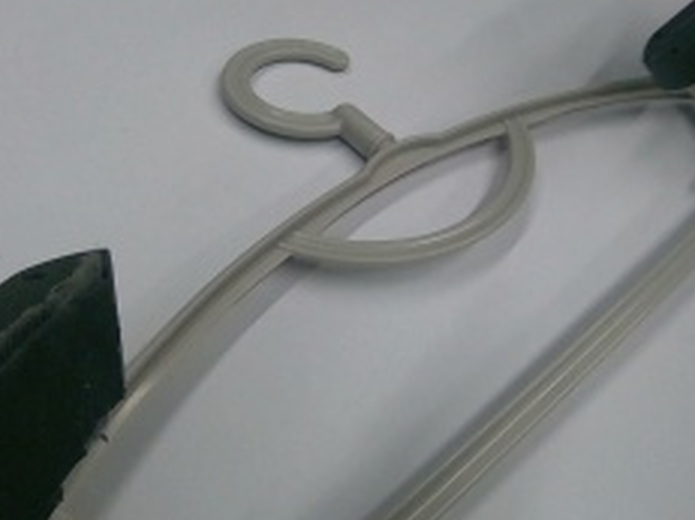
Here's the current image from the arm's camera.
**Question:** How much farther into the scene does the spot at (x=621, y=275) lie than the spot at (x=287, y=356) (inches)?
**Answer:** ~1.5 inches

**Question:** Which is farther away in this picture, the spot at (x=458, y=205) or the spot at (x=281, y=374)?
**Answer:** The spot at (x=458, y=205)

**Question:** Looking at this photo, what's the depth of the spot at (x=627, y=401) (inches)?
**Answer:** ~8.1 inches

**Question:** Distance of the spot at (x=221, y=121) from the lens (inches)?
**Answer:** ~10.2 inches

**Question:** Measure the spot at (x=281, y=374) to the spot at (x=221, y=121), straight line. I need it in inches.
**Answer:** ~4.5 inches

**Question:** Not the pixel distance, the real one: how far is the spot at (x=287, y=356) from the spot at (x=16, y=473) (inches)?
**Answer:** ~5.2 inches

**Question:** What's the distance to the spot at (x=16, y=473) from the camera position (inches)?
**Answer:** ~2.7 inches

